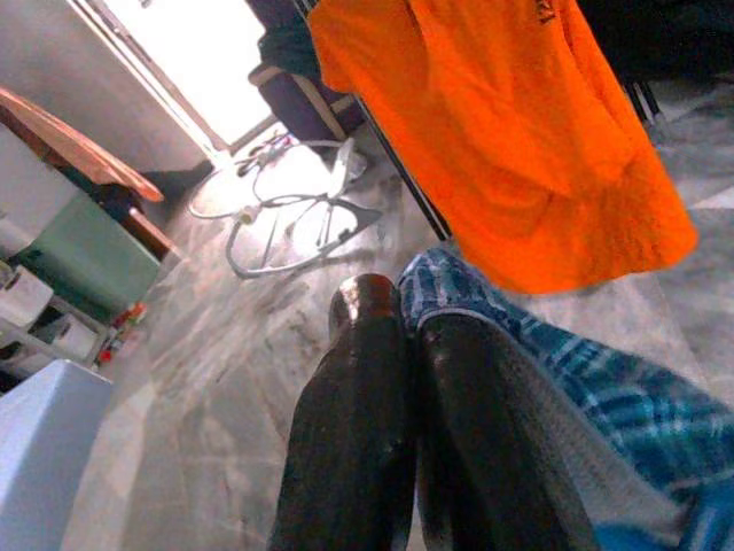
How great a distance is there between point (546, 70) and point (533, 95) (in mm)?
35

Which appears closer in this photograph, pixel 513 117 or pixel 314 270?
pixel 513 117

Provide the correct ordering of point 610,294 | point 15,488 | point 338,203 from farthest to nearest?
point 338,203, point 610,294, point 15,488

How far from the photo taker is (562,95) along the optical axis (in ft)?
1.901

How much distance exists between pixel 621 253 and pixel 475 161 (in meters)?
0.266

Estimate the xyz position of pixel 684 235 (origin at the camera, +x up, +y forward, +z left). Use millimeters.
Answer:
(52, 642, -436)

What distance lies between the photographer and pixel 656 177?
0.612 metres

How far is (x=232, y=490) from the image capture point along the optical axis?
1.086 metres

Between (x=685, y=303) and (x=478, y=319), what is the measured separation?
0.955 meters

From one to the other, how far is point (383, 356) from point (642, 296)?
0.982 metres

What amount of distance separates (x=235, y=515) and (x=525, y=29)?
1.080m

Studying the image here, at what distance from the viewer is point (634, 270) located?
2.348 feet

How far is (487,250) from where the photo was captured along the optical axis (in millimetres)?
808

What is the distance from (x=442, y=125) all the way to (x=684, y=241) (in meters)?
0.377

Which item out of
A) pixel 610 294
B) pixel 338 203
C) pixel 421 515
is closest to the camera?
pixel 421 515

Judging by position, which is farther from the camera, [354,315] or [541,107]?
[541,107]

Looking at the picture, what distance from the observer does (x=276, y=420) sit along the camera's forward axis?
117.0 centimetres

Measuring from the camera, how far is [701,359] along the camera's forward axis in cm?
77.7

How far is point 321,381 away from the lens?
0.223ft

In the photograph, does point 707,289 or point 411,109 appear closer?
point 411,109

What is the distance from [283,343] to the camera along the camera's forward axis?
1.367m

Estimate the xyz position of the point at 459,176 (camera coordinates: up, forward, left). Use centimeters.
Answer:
(15.3, 73.2, -13.9)

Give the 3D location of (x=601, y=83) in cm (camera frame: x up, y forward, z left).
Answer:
(23.6, 57.3, -28.6)
